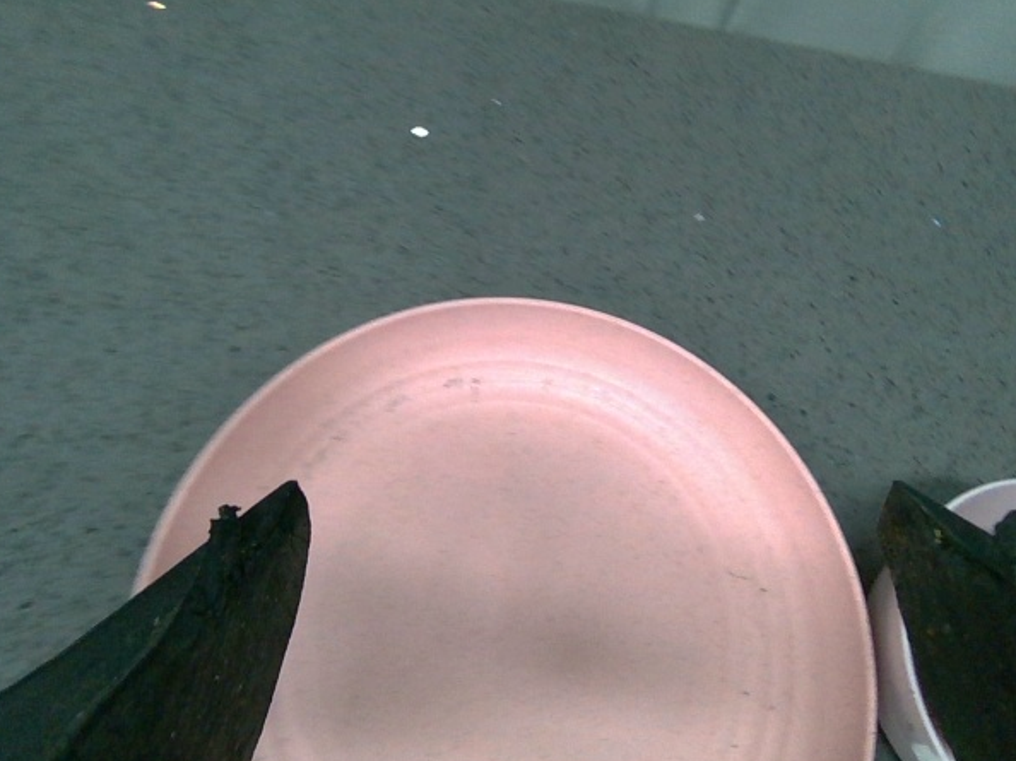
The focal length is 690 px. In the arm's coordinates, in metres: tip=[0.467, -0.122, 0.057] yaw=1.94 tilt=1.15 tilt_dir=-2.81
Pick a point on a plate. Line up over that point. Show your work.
Plate: at (584, 573)
Where the gripper would land: (504, 700)
Gap right in the picture ≈ 0.026 m
Gap up in the picture ≈ 0.042 m
Picture right, in the arm's axes = (cos(yaw), sin(yaw)) = (cos(1.94), sin(1.94)) = (-0.361, 0.933)
Picture up, in the arm's axes = (-sin(yaw), cos(yaw)) = (-0.933, -0.361)
Move = gap right × picture right + gap up × picture up = 0.026 × (-0.361, 0.933) + 0.042 × (-0.933, -0.361) = (-0.049, 0.009) m
Goal = tip + move = (0.467, -0.122) + (-0.049, 0.009) = (0.418, -0.113) m
Length of the move = √((-0.049)² + 0.009²) = 0.050 m
Lined up before moving (within 0.02 m)? 0.050 ≥ 0.02, so no
